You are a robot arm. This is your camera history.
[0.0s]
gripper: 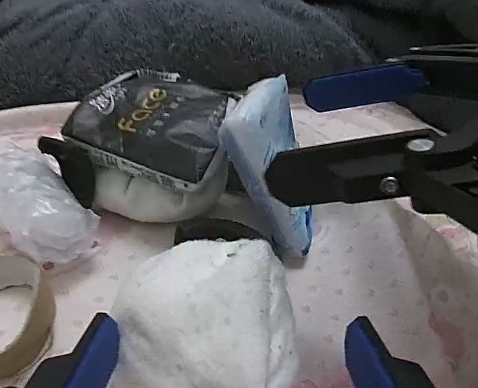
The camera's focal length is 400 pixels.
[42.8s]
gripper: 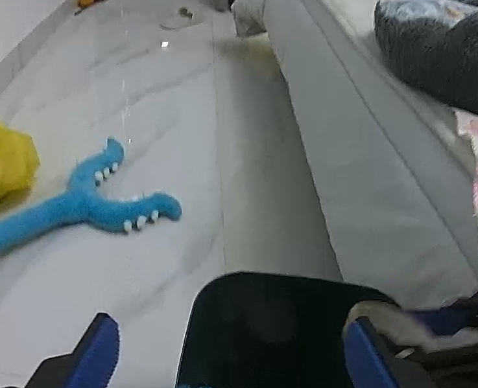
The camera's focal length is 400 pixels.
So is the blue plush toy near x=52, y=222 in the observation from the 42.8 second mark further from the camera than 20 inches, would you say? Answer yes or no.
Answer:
Yes
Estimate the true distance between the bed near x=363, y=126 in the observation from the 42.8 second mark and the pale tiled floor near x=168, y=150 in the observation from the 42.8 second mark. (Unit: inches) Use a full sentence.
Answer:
Measured point to point, the bed near x=363, y=126 in the observation from the 42.8 second mark and the pale tiled floor near x=168, y=150 in the observation from the 42.8 second mark are 22.3 inches apart.
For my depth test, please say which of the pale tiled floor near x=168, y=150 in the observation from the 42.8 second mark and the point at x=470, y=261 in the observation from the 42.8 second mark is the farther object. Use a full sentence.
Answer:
Comparing how far the pale tiled floor near x=168, y=150 in the observation from the 42.8 second mark and the point at x=470, y=261 in the observation from the 42.8 second mark are from the camera, the farther is the pale tiled floor near x=168, y=150 in the observation from the 42.8 second mark.
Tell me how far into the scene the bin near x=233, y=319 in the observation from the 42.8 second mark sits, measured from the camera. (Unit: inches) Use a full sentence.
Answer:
The image puts the bin near x=233, y=319 in the observation from the 42.8 second mark at a depth of 16.5 inches.
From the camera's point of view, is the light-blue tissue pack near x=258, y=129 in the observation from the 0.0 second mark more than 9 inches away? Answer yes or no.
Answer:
No
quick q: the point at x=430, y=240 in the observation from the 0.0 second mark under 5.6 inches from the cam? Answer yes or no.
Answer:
No
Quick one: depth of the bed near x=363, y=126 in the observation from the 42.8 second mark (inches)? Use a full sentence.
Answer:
The bed near x=363, y=126 in the observation from the 42.8 second mark appears at a camera distance of 20.2 inches.
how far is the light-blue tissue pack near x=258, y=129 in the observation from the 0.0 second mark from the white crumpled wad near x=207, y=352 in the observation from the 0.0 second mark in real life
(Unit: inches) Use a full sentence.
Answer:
Measured in 3D, the distance from the white crumpled wad near x=207, y=352 in the observation from the 0.0 second mark to the light-blue tissue pack near x=258, y=129 in the observation from the 0.0 second mark is 3.5 inches.
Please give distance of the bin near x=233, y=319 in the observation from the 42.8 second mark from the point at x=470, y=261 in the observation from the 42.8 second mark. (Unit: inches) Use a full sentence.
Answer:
The segment joining the bin near x=233, y=319 in the observation from the 42.8 second mark and the point at x=470, y=261 in the observation from the 42.8 second mark has a length of 9.9 inches.
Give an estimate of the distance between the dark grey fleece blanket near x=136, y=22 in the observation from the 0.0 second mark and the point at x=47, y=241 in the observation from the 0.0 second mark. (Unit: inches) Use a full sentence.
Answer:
The estimated distance from the point at x=47, y=241 in the observation from the 0.0 second mark to the dark grey fleece blanket near x=136, y=22 in the observation from the 0.0 second mark is 7.7 inches.
